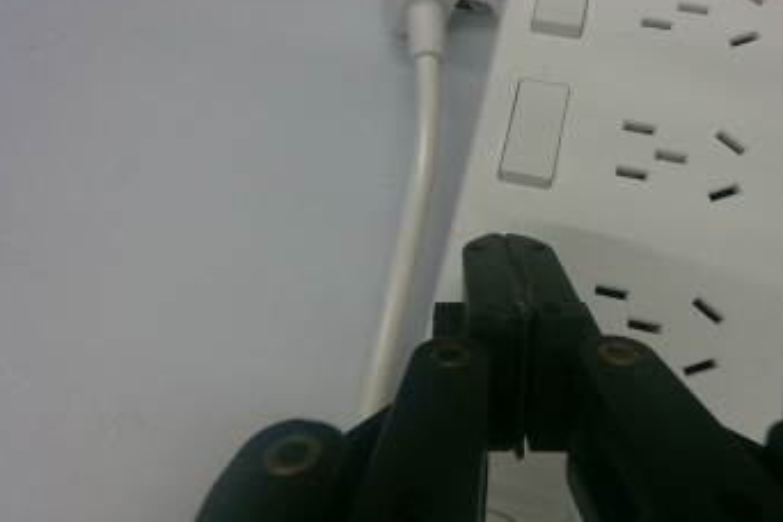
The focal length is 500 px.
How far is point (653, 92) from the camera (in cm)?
13.0
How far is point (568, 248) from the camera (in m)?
0.124
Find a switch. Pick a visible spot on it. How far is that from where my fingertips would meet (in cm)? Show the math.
Where the fingertips would meet: pixel (498, 275), depth ≈ 11.2 cm
Switch: pixel (530, 161), depth ≈ 12.8 cm
Ahead = object depth - fingertip depth = 12.8 - 11.2 = 1.6 cm
Right of the fingertips ≈ 0.9 cm
Down from the fingertips ≈ -2.8 cm
Total distance = √(ahead² + right² + down²) = √(1.6² + 0.9² + (-2.8)²) = 3.3 cm
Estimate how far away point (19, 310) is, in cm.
16.0
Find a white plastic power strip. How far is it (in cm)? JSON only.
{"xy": [637, 163], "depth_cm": 12.7}
